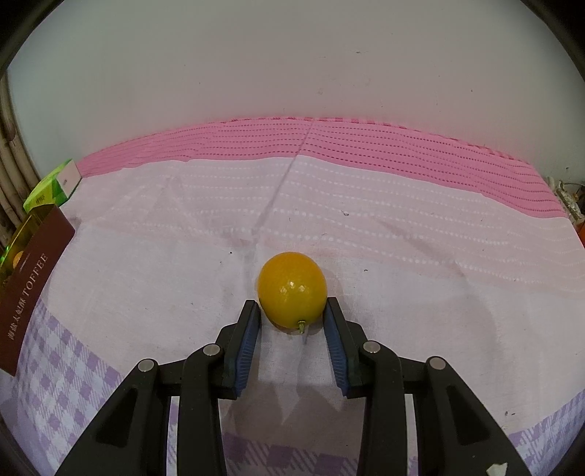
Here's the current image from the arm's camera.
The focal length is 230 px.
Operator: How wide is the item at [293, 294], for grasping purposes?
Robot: roughly 3.5 centimeters
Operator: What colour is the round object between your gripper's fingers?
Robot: Yellow-orange
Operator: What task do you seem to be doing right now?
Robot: I seem to be picking up or putting down a small round object with my gripper.
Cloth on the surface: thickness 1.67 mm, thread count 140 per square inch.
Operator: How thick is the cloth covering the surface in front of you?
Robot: The cloth is 1.67 mm thick.
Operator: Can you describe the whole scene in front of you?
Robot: My two black gripper fingers are around a round yellow-orange object above a surface covered with a pale cloth that has pink and purple checked areas. A dark reddish-brown box with lettering on its side is at the left edge, with a bright green item behind it. A plain pale wall fills the background.
